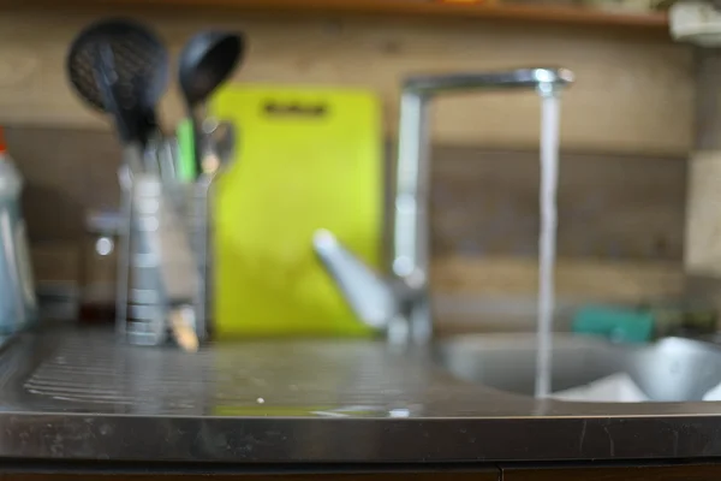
Operator: farther from camera: the black ladle or pixel (594, 200)?
1: pixel (594, 200) 2: the black ladle
Robot: 1
Operator: farther from camera: pixel (508, 105) or the perforated slotted spoon?
1: pixel (508, 105) 2: the perforated slotted spoon
Robot: 1
Operator: farther from camera: the metal utensil holder or pixel (518, 47)?
1: the metal utensil holder 2: pixel (518, 47)
Robot: 2
Operator: Depth to pixel (409, 3), please.
1: 1.29 meters 2: 0.79 meters
Robot: 1
Operator: distance from pixel (508, 105) to the metal utensil holder at (161, 256)?
1: 0.20 meters 2: 0.42 meters
Robot: 2
